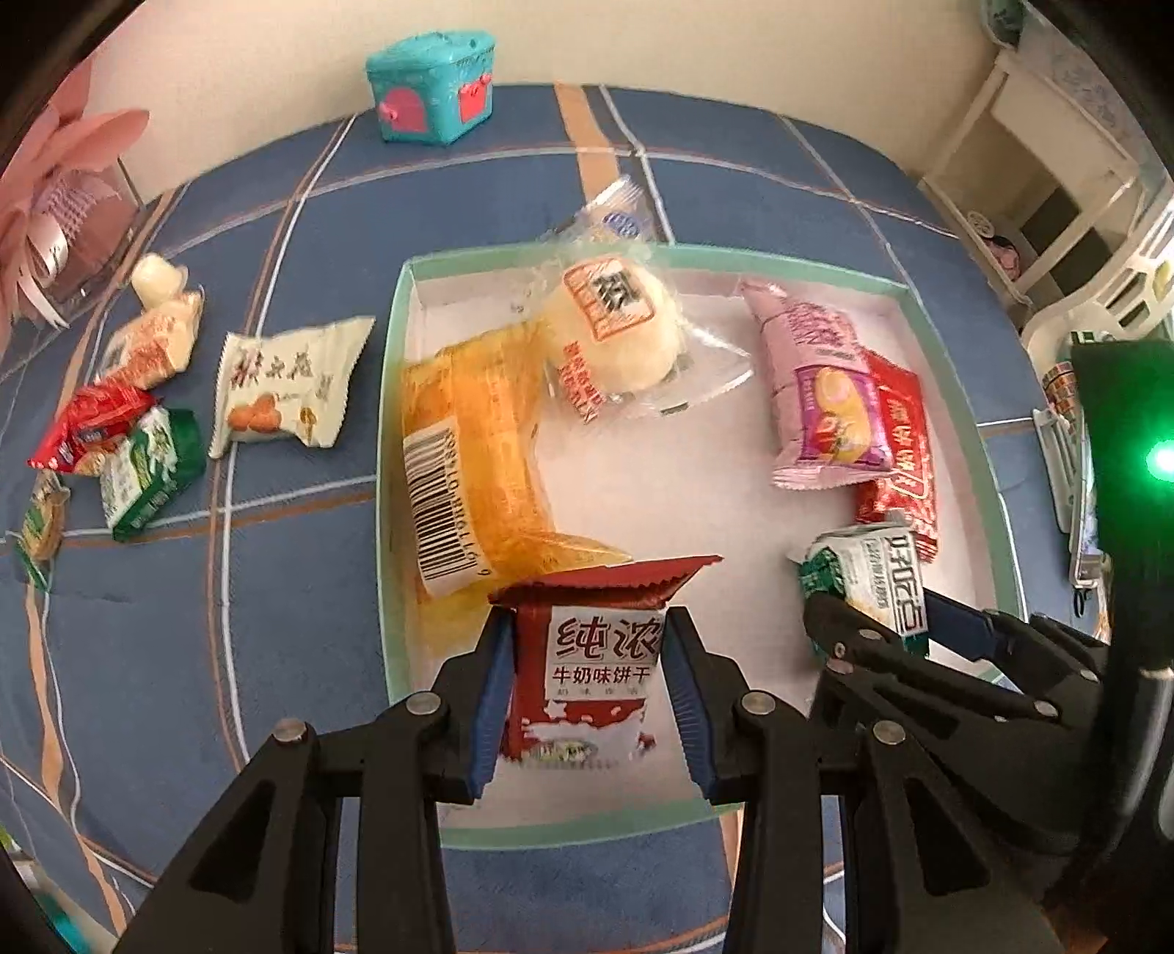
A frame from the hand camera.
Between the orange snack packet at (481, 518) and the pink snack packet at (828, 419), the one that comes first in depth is the orange snack packet.
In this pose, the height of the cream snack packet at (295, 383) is 1.7 cm.
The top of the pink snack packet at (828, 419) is 3.9 cm above the tabletop.
